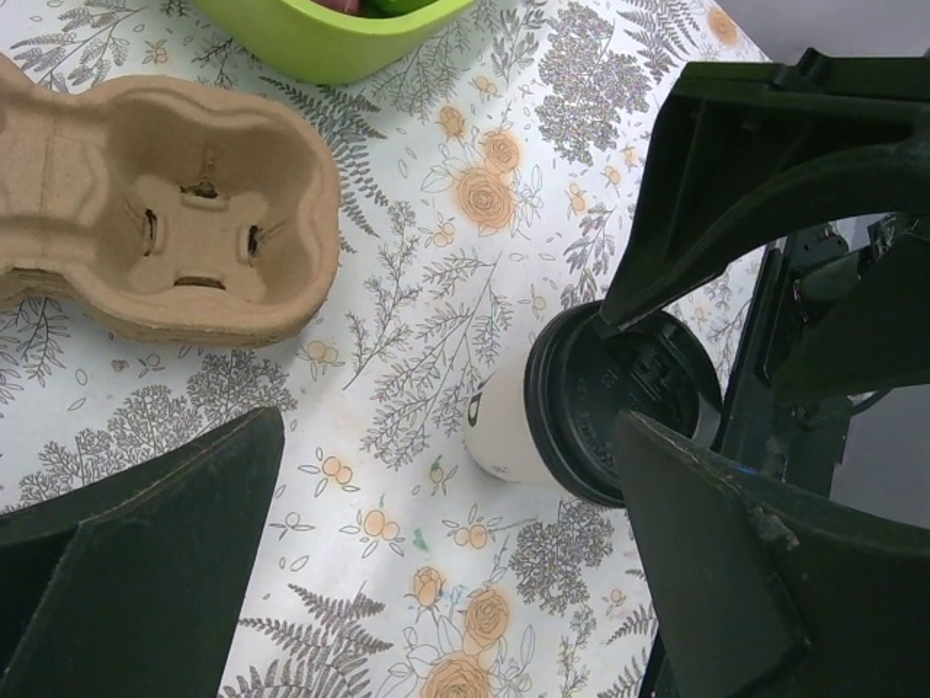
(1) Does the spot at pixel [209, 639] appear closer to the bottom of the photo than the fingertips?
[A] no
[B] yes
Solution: [B]
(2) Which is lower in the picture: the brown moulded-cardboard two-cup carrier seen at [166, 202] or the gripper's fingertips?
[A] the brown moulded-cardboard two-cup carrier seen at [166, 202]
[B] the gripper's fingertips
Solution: [B]
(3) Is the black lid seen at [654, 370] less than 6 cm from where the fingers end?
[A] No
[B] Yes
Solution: [A]
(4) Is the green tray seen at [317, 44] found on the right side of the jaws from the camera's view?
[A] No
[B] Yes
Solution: [A]
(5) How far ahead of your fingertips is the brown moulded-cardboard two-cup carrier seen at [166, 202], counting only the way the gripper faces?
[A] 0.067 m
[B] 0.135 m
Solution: [B]
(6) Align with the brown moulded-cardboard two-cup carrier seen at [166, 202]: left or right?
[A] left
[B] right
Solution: [A]
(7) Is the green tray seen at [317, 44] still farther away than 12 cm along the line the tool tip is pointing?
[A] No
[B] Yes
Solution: [B]
